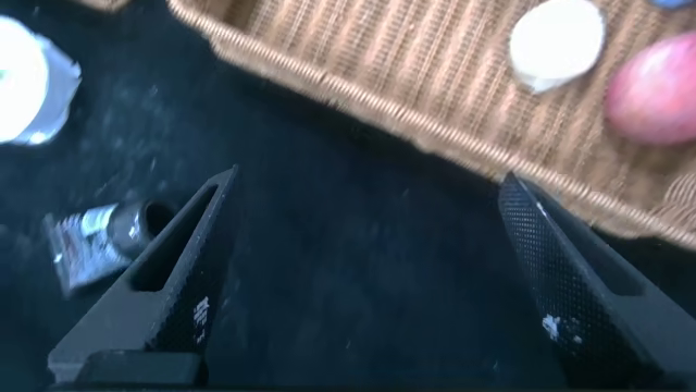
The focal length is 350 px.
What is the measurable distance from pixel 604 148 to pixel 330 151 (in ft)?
0.71

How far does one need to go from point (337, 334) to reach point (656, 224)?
0.754ft

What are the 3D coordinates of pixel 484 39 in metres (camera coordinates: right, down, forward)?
(0.112, -0.129, 0.284)

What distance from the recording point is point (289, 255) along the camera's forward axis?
0.976 ft

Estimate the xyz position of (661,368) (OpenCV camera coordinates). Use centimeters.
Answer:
(5.6, 3.0, 6.2)

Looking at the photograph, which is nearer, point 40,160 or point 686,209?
point 686,209

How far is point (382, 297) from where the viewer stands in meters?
0.29

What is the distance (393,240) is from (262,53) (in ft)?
0.55

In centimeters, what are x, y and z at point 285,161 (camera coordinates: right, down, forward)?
(-5.1, -3.2, 30.0)

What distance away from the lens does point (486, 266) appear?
280 mm

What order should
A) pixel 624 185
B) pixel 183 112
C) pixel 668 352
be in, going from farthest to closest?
pixel 183 112 → pixel 624 185 → pixel 668 352

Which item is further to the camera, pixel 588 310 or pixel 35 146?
pixel 35 146

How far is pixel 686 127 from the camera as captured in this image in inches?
8.50

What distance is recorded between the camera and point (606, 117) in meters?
0.27

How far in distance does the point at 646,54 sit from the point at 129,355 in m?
0.31

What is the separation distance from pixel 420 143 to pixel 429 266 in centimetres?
9.9

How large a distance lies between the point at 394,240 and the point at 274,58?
16.3cm

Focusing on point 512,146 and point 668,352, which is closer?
point 668,352

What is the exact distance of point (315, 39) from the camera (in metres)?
0.30

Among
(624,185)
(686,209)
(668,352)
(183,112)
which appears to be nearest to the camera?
(668,352)

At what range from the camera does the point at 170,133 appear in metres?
0.31

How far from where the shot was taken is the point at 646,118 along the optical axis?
225mm

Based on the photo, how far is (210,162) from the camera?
0.31 m
